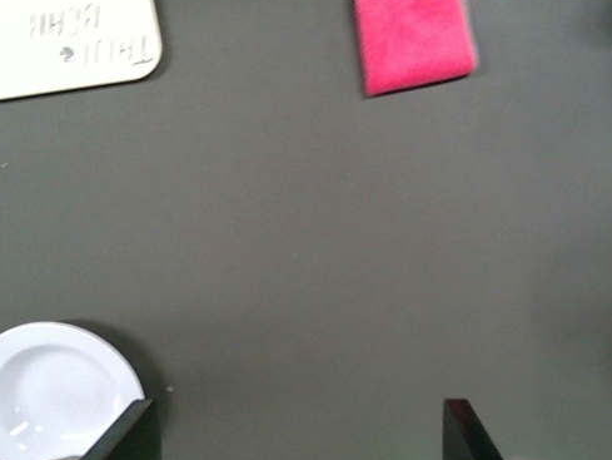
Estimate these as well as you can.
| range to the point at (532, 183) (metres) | 0.56 |
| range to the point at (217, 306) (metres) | 0.60 |
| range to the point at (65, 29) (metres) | 0.55 |
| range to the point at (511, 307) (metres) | 0.59 |
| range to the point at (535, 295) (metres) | 0.59 |
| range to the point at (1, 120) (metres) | 0.57 |
